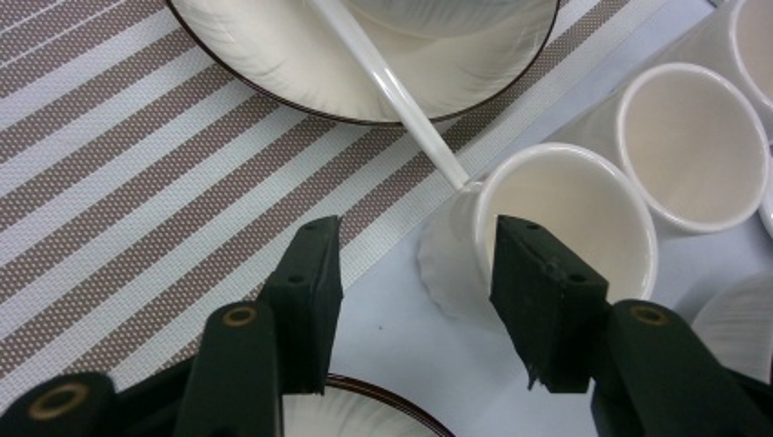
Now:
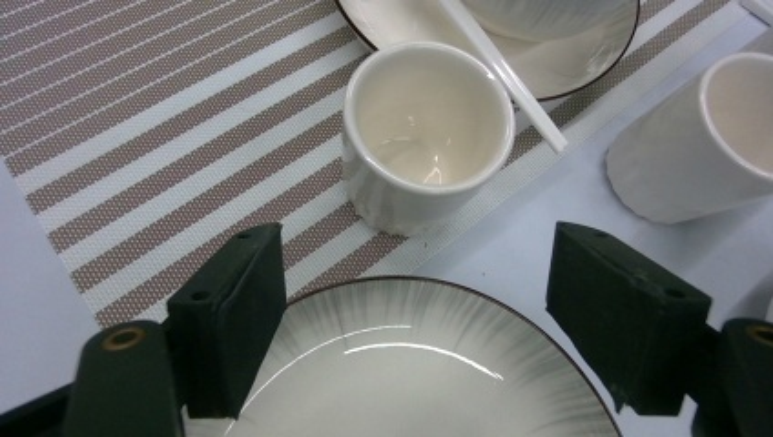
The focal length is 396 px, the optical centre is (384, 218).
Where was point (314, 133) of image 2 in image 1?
[160, 167]
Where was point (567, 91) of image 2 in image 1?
[472, 104]
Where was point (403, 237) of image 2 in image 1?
hidden
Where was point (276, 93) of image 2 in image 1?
[105, 114]
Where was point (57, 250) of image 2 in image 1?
out of view
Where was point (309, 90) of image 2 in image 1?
[151, 107]
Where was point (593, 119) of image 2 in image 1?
[511, 124]
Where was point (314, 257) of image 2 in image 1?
[166, 330]
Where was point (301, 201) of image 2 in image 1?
[146, 258]
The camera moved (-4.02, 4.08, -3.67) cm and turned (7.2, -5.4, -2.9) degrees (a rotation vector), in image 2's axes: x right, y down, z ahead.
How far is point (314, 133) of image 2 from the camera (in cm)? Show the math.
Same point in image 1: (160, 167)
Lens distortion: small
With the camera's turn undone = (160, 167) rotated by (-7.2, 5.4, 2.9) degrees = (210, 209)
Parallax in x = 210 − 314 = -104 px
Pixels from centre = 210 − 384 = -174 px
Depth = (focal length × move right − pixels from centre × move ahead) / parallax = (396 × (-4.02) − (-174) × (-3.67)) / (-104) = (-1591.92 − 638.58) / (-104) = -2230.5 / (-104) = 21.4 cm
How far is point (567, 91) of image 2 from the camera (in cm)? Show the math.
Same point in image 1: (472, 104)
Lens distortion: small
With the camera's turn undone = (472, 104) rotated by (-7.2, 5.4, 2.9) degrees = (514, 160)
Parallax in y = 160 − 91 = 69 px
Pixels from centre = 160 − 218 = -58 px
Depth = (focal length × move down − pixels from centre × move ahead) / parallax = (396 × 4.08 − (-58) × (-3.67)) / 69 = (1615.68 − 212.86) / 69 = 1402.82 / 69 = 20.3 cm
